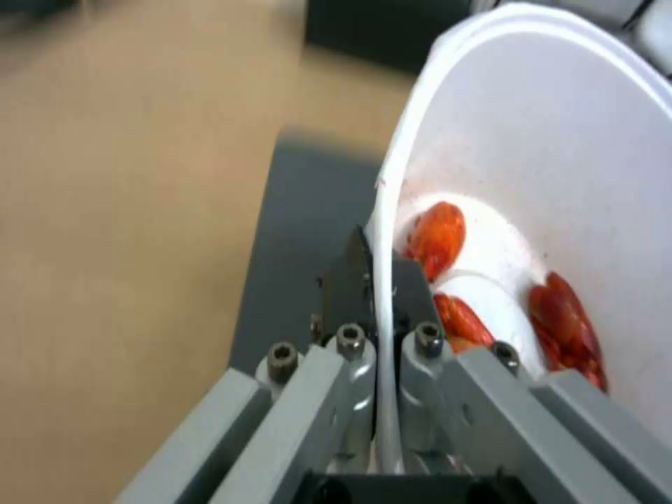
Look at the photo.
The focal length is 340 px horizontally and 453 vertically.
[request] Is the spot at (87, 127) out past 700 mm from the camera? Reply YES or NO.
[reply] NO
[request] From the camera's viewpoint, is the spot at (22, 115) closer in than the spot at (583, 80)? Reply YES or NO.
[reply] NO
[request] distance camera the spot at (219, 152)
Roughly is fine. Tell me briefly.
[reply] I'd estimate 343 mm.
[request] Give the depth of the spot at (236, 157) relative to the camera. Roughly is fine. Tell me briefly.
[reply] Its depth is about 344 mm.
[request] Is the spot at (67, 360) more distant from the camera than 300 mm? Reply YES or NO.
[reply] NO
